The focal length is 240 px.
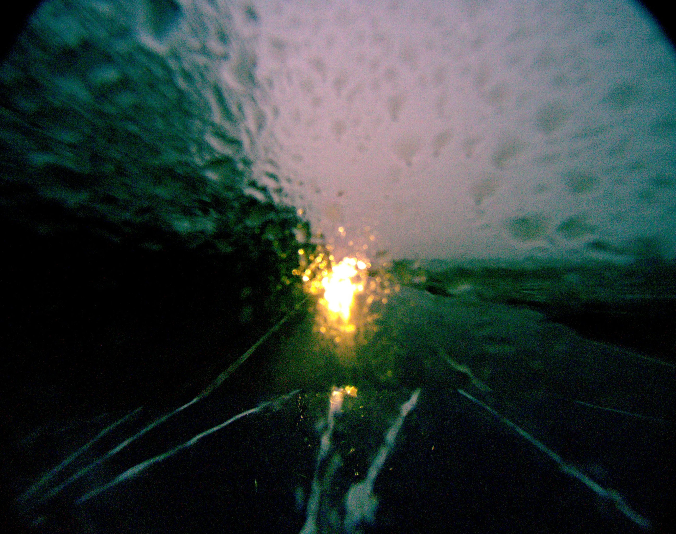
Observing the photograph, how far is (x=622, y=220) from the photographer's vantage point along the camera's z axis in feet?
25.1

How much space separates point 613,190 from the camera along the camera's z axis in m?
7.69

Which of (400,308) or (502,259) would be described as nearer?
(502,259)

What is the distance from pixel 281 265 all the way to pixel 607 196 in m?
34.3

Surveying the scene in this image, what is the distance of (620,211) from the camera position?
25.2ft

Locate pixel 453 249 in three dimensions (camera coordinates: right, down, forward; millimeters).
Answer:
(985, -176, 2051)

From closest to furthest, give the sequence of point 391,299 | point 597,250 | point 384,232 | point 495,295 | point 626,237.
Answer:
point 384,232 < point 626,237 < point 597,250 < point 391,299 < point 495,295

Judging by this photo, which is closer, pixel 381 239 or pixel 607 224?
pixel 381 239

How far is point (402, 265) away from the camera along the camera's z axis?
260cm

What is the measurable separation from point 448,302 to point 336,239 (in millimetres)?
10464

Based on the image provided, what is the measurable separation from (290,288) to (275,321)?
15248 millimetres

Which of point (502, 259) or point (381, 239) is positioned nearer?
point (502, 259)

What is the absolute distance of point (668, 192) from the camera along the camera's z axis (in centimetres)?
690

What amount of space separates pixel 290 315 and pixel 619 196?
11.6 meters

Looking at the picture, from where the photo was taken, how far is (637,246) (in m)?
7.51

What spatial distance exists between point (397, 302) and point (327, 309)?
356cm

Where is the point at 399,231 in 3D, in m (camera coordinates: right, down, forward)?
(0.67, -0.42, 2.64)

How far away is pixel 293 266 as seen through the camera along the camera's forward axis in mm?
44447

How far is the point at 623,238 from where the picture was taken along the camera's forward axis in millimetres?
7731

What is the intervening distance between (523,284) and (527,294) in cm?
1314

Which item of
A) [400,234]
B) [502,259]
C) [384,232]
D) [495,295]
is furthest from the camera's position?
[495,295]

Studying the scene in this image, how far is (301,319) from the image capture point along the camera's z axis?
7882 mm

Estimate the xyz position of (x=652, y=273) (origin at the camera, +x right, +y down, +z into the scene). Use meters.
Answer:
(9.58, 0.11, 7.27)
